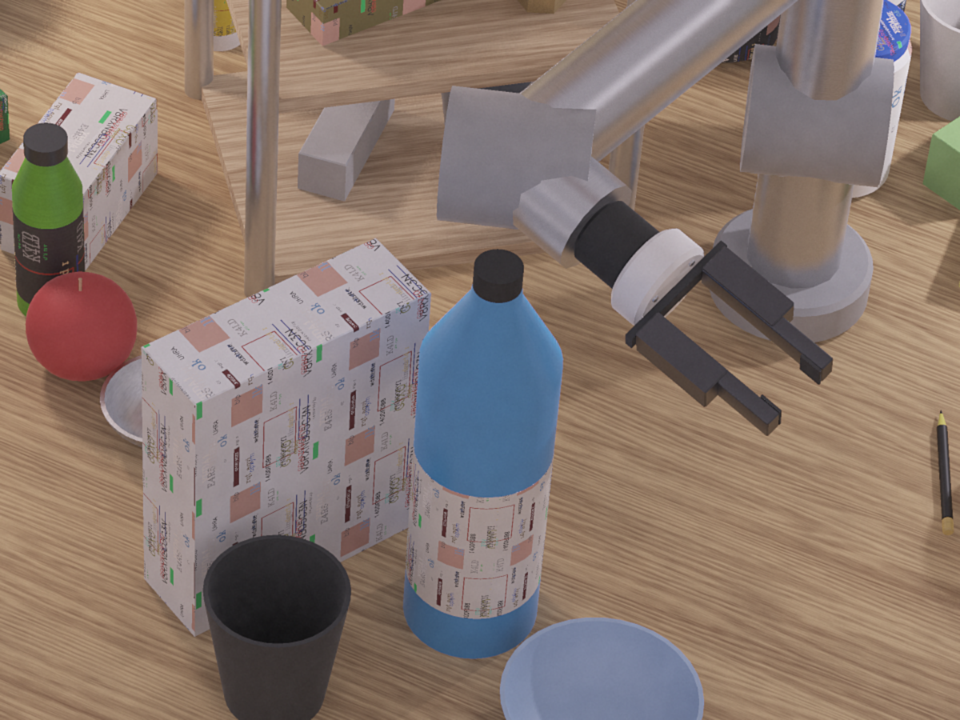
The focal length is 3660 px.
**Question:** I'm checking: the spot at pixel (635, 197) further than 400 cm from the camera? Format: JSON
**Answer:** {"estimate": false}

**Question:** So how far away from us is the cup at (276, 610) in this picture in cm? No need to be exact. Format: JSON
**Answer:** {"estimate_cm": 233}

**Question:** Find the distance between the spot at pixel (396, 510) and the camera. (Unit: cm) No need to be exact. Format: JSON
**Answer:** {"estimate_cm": 242}

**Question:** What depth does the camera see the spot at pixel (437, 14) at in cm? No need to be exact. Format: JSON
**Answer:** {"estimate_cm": 254}

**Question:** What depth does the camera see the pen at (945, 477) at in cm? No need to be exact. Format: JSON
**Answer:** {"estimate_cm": 249}

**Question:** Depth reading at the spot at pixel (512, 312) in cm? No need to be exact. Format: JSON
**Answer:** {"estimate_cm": 218}

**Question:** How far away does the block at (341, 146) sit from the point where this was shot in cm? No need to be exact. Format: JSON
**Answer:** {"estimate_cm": 263}

